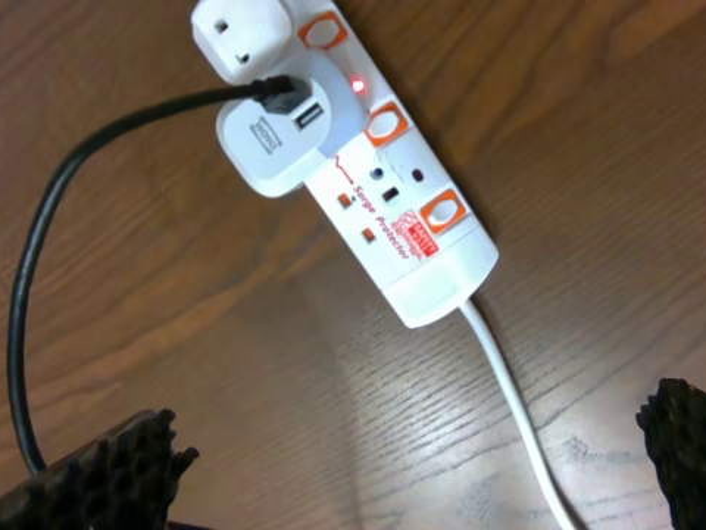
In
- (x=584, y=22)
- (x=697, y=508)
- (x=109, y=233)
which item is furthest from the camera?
(x=109, y=233)

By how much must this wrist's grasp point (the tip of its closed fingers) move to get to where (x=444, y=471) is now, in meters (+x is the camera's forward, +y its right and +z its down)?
(0.212, 0.052, 0.100)

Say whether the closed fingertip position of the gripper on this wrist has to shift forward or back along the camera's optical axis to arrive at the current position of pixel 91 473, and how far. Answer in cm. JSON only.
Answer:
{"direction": "back", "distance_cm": 1.8}

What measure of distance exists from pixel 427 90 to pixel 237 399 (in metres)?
0.23

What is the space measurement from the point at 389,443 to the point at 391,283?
0.12m

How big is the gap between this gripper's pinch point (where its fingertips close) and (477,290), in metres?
0.19

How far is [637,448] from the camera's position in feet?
0.91

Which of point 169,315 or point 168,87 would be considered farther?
point 169,315

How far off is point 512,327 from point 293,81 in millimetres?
181

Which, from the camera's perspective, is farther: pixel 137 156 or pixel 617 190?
pixel 137 156

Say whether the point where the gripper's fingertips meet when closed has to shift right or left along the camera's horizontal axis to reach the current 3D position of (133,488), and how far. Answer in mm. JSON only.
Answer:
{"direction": "left", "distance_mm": 46}

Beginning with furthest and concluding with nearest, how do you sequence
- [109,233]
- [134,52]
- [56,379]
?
[56,379], [109,233], [134,52]

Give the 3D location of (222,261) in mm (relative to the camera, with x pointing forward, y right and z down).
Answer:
(303, -80, -2)

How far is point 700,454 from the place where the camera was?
0.07 metres

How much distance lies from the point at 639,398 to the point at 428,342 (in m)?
0.13

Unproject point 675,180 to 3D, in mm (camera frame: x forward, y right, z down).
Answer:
(241, 173, -46)

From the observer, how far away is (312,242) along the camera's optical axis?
28.8cm

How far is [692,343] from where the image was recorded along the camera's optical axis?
257 millimetres

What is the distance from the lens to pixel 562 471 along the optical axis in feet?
0.95

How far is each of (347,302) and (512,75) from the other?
0.16 meters

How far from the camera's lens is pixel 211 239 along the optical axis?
0.30 meters

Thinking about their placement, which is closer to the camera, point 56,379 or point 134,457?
point 134,457

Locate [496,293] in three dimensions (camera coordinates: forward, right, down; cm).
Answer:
(27.5, 8.4, 1.7)

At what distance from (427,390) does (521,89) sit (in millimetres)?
184

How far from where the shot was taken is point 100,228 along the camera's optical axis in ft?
1.03

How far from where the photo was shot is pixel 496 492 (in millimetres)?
303

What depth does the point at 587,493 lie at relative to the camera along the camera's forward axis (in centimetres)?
29.0
